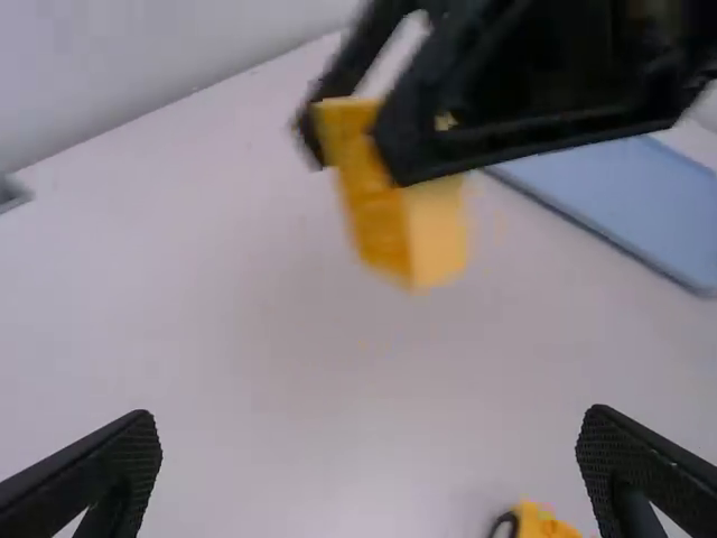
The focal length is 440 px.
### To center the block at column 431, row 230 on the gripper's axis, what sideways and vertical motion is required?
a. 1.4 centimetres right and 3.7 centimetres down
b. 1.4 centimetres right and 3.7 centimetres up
b

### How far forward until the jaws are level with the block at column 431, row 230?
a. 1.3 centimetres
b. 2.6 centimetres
b

